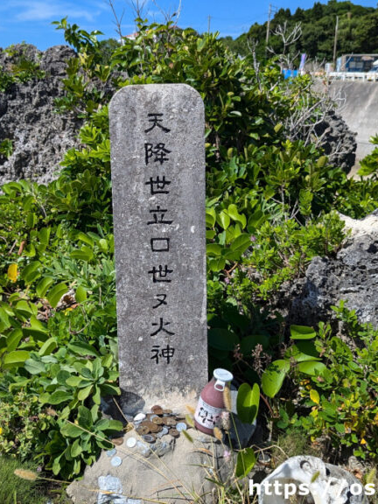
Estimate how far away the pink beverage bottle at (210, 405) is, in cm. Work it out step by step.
Opposite edges: (224, 369), (204, 433)
True size ≈ 34.5 cm
Size in pixels = √((224 − 204)² + (433 − 369)²) = 67 px
Focal length ≈ 500 px
Distance = focal length × true size ÷ size in pixels = 500 × 34.5 ÷ 67 = 257.5 cm
